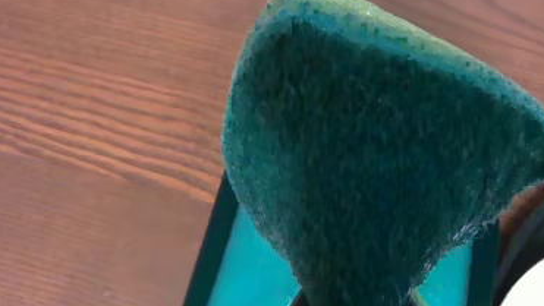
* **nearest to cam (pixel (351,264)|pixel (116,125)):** pixel (351,264)
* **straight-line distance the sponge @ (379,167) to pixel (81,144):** 349 mm
